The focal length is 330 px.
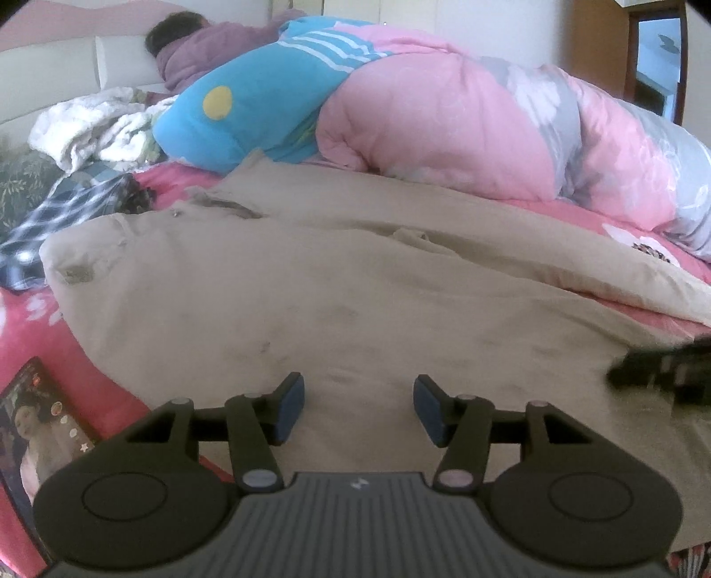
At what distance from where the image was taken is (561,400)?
16.0cm

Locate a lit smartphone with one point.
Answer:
(40, 423)

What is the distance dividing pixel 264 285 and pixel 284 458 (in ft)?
0.420

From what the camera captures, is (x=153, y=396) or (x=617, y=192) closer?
(x=153, y=396)

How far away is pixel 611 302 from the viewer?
26.1 cm

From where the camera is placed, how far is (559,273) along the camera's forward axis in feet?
0.883

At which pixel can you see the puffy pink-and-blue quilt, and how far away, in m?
(445, 120), 0.402 m

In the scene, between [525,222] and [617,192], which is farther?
[617,192]

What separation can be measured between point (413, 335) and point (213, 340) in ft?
0.393

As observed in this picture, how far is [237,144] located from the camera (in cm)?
44.3

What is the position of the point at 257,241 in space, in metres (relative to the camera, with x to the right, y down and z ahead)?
(-0.084, -0.053, 0.266)

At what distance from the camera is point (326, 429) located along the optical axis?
0.144m

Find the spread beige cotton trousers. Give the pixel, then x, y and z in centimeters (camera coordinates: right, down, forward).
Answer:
[311, 285], at (-3.2, -1.4, 22.7)

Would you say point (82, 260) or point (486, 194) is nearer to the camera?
point (82, 260)

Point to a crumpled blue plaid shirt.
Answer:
(67, 209)

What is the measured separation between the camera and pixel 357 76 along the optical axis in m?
0.383

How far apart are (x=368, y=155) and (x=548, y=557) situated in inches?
20.49

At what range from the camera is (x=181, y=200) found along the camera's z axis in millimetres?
367

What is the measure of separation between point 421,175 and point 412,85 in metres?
0.137

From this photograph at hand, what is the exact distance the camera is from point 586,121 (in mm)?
401

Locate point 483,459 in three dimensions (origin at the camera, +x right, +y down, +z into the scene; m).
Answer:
(0.029, 0.035, 0.066)
